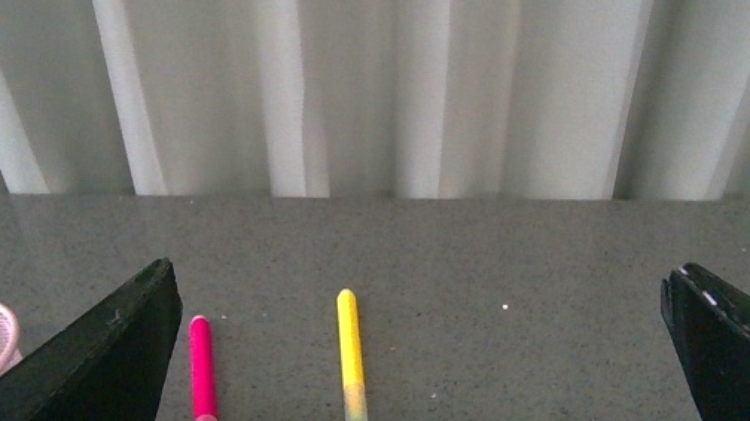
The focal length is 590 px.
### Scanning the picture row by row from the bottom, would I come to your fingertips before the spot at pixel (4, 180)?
Yes.

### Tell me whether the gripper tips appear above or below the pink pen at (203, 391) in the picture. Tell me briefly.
The gripper tips appear above the pink pen at (203, 391) in the picture.

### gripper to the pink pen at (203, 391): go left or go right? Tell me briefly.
Easy: left.

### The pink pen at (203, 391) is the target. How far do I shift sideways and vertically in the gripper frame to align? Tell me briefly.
Go 0.123 m to the left and 0.290 m down.

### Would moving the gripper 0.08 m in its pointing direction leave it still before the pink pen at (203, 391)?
Yes

